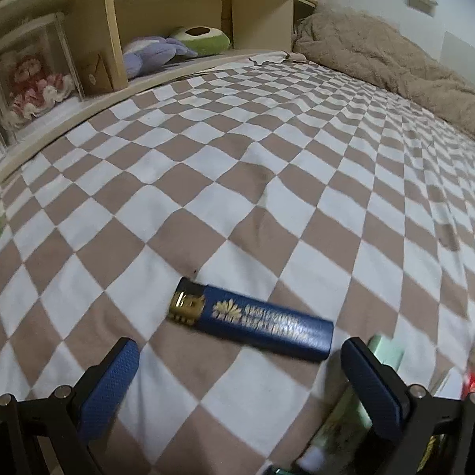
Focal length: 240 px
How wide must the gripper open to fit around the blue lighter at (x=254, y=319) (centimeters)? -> 2.2 centimeters.
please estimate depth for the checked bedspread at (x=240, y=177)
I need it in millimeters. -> 179 millimeters.
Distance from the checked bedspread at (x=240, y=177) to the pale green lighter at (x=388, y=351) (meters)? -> 0.157 meters.
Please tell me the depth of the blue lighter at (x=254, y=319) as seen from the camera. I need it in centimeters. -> 11.0 centimeters.
